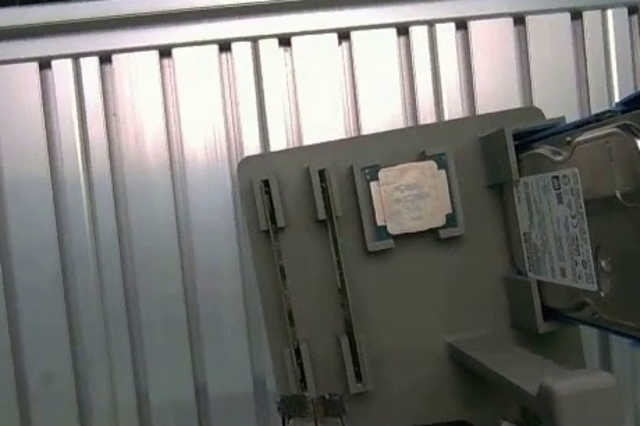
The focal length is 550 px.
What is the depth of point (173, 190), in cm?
36.6
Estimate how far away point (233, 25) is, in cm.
36.5
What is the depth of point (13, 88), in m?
0.362
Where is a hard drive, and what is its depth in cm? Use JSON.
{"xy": [615, 241], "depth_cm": 24.7}
